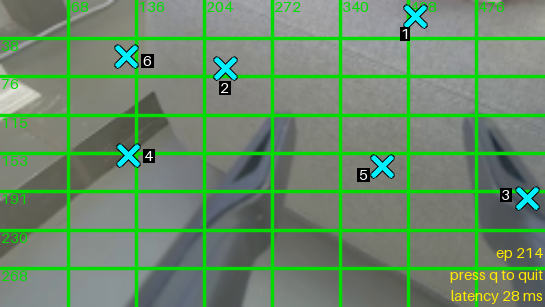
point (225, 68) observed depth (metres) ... 0.390
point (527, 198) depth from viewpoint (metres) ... 0.074
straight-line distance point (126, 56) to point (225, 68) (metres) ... 0.394
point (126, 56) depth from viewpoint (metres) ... 0.725
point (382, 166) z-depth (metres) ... 0.333
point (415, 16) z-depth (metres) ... 0.309
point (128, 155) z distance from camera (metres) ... 0.686
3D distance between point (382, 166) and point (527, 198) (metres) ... 0.262
